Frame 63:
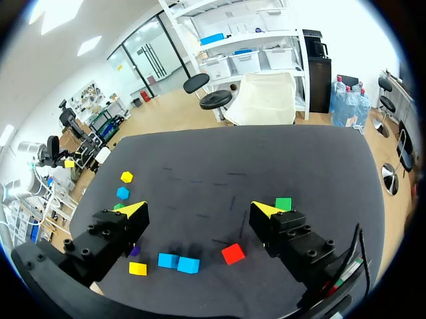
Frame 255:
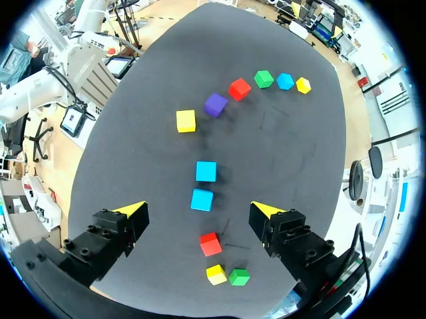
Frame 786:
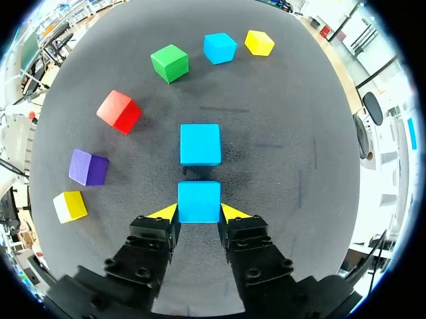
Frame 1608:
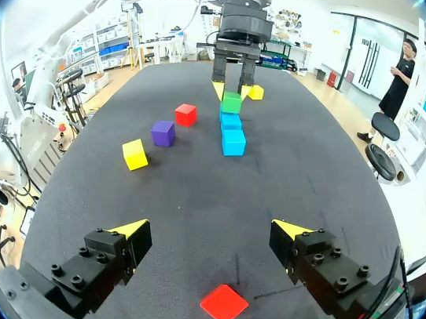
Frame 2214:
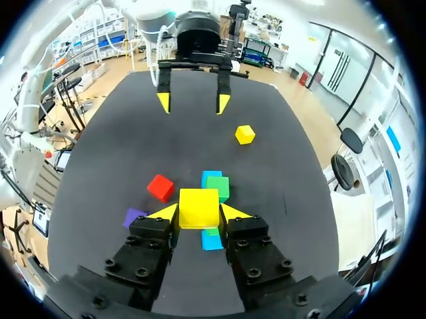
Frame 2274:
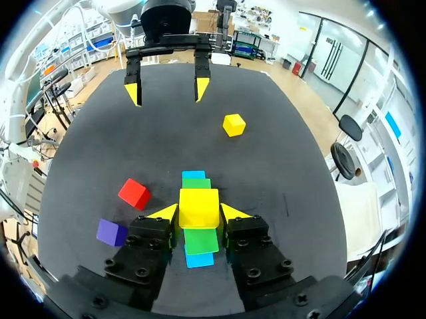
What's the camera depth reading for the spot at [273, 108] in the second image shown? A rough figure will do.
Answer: It's 274 millimeters away.
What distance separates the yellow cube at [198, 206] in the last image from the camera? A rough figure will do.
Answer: 98 millimeters or so.
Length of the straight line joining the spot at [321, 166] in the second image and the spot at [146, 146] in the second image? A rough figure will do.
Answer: They're about 415 millimeters apart.
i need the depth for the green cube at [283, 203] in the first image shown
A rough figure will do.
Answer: 208 millimeters or so.
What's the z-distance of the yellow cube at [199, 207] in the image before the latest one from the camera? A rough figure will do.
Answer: Somewhere near 99 millimeters.
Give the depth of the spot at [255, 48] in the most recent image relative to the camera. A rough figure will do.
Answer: Maybe 2940 millimeters.
